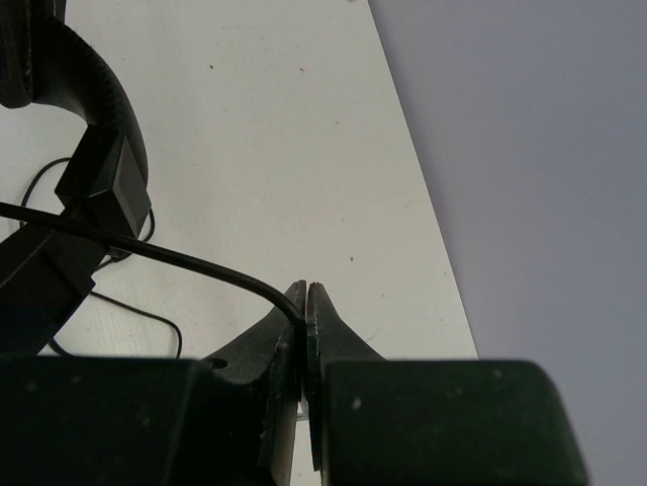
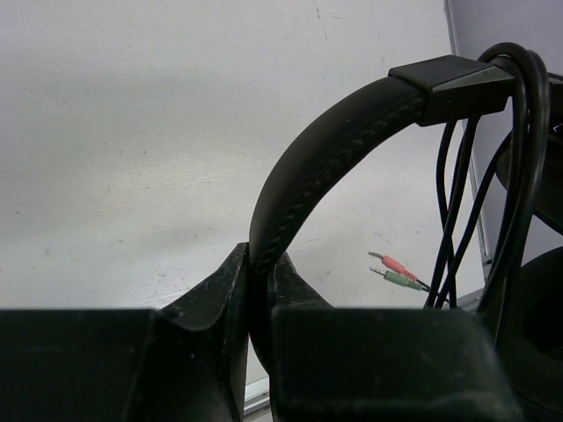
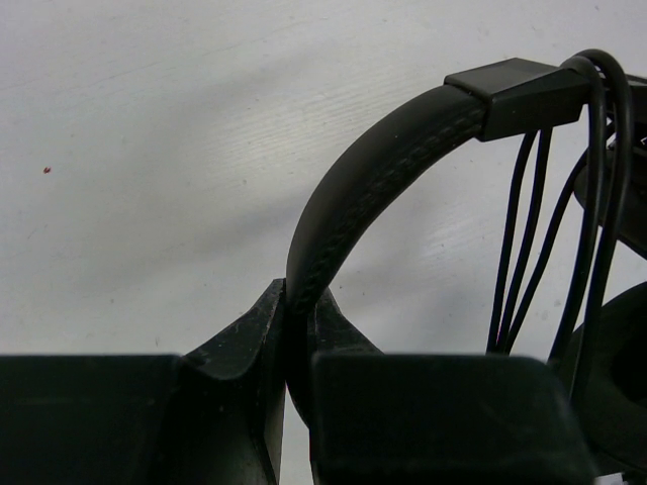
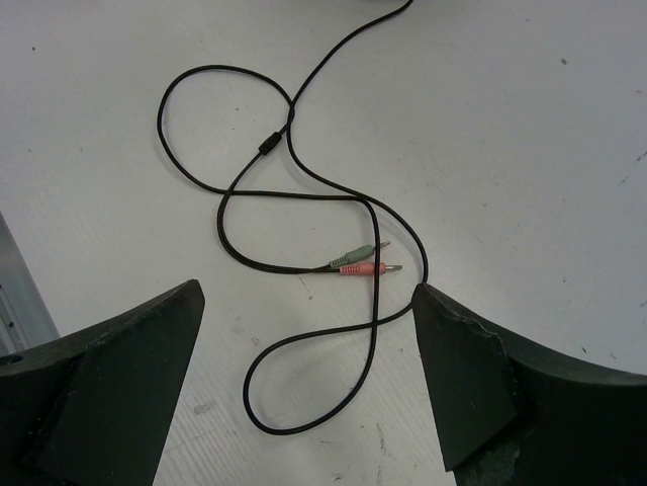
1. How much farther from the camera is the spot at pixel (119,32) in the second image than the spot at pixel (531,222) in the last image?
5.4 centimetres.
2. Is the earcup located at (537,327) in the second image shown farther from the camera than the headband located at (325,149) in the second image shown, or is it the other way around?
The earcup.
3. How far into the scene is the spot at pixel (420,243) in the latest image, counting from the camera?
29.6 centimetres.
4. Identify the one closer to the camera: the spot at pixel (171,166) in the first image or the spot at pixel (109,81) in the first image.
The spot at pixel (109,81) in the first image.
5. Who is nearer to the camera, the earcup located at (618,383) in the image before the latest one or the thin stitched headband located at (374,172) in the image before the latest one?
The thin stitched headband.
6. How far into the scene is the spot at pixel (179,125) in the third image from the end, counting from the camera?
39.4 centimetres.
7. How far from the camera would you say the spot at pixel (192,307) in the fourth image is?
14.0 centimetres.
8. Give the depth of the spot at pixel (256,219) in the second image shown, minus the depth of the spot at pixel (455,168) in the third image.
-19.4 centimetres.
